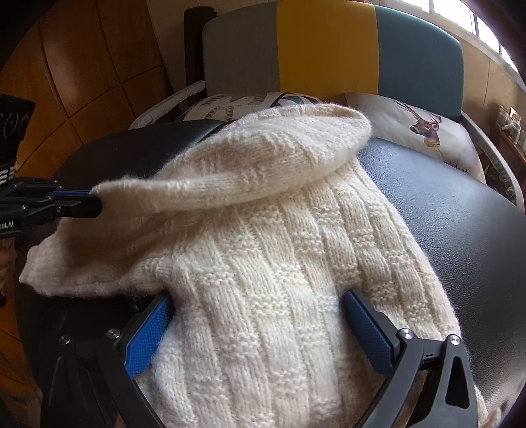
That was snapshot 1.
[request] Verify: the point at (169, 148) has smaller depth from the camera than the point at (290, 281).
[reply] no
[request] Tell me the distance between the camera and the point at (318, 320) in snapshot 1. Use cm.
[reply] The camera is 8.9 centimetres from the point at (318, 320) in snapshot 1.
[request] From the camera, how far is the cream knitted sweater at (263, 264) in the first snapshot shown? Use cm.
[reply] It's roughly 9.8 centimetres from the lens.
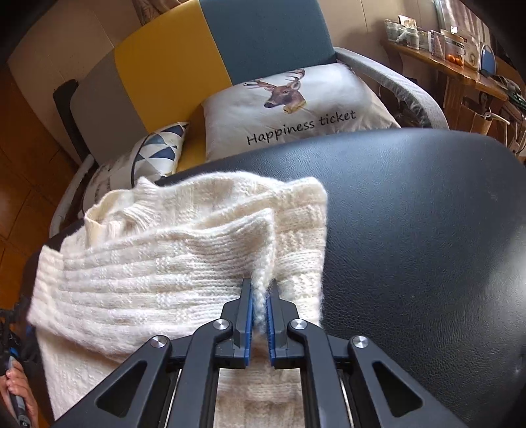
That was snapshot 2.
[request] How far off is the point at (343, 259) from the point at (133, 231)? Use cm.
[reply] ~19.1 centimetres
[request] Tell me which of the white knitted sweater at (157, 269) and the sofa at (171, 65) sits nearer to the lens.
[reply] The white knitted sweater is closer to the camera.
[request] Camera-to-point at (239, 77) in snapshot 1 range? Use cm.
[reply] It's 68.3 centimetres away.
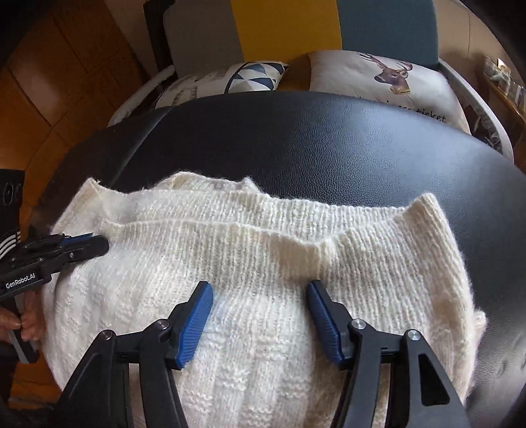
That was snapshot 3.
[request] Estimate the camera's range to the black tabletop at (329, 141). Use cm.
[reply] 18.3 centimetres from the camera.
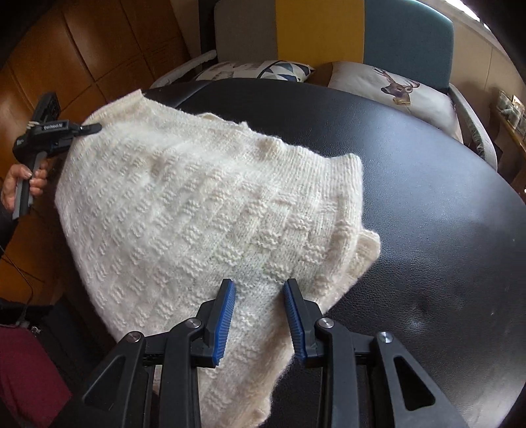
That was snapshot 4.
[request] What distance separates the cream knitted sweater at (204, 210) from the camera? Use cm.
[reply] Roughly 15.6 centimetres from the viewpoint.
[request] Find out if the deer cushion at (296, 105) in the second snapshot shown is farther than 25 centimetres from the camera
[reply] yes
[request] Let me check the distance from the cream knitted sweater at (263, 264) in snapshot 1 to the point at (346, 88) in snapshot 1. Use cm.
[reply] roughly 76.5 centimetres
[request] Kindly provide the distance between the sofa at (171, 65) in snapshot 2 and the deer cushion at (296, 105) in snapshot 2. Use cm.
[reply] Around 47.3 centimetres, point to point.
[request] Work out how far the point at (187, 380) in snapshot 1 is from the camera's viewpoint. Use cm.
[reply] Maybe 7.2 centimetres.
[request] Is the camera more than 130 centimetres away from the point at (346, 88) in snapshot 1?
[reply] no
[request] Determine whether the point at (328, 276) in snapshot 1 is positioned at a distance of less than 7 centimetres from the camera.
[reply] no
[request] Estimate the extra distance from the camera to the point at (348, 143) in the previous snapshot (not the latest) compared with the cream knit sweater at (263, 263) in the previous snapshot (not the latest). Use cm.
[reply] Looks like 6.4 centimetres.
